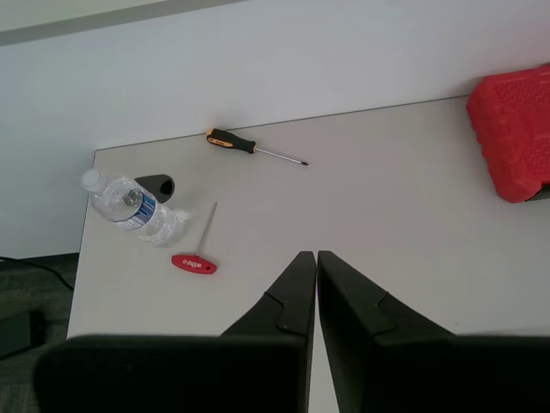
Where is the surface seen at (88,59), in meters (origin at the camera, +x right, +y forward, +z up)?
(-0.260, 0.443, 0.197)

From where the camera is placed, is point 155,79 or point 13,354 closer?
point 155,79

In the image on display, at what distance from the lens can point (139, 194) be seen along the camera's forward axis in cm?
45.6

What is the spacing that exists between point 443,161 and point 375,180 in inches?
4.73

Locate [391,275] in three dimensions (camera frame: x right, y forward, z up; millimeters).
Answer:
(164, 508, -104)

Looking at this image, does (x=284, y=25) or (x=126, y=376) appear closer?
(x=126, y=376)

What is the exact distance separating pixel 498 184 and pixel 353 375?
0.567 meters

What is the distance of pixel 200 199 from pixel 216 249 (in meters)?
0.101

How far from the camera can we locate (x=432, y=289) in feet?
1.619

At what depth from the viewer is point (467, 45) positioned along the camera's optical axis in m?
0.500

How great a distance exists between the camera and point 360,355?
0.208ft

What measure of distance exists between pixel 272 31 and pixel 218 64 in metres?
0.096

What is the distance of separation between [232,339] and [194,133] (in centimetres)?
65.1

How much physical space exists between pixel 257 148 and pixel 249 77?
14.0 cm

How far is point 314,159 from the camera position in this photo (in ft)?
1.977

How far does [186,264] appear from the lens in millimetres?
527

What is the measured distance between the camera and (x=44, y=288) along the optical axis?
1.439m

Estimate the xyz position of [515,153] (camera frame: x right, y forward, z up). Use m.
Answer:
(0.341, 0.489, 0.079)

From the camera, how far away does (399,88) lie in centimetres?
57.9

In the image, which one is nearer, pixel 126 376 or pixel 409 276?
pixel 126 376

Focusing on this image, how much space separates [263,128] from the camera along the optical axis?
0.641 metres

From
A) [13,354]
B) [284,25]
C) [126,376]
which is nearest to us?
[126,376]

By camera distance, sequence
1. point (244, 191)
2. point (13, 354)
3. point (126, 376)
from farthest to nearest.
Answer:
point (13, 354) → point (244, 191) → point (126, 376)
